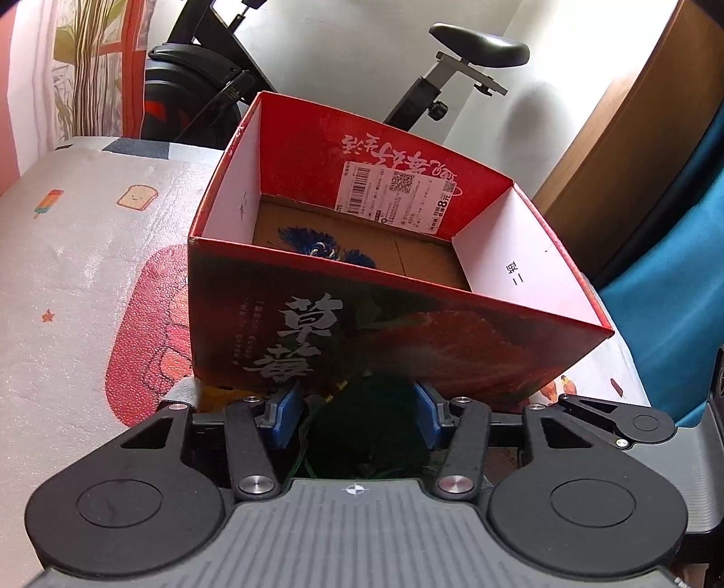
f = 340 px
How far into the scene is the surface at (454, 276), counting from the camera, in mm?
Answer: 381 millimeters
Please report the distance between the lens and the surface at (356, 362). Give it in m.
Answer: 0.194 meters
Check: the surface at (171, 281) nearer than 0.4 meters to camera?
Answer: Yep
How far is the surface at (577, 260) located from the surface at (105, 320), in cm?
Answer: 89.6 centimeters
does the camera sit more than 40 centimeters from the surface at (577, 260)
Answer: Yep
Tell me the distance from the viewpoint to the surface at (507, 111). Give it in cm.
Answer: 73.9 centimeters
